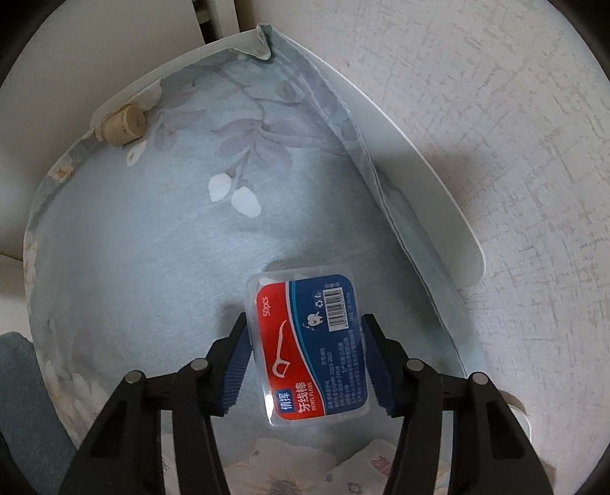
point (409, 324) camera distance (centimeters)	12.9
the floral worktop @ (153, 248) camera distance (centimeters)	13.4
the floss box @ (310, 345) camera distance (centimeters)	9.9
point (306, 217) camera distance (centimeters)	13.9
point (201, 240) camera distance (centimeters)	13.5
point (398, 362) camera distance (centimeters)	7.7
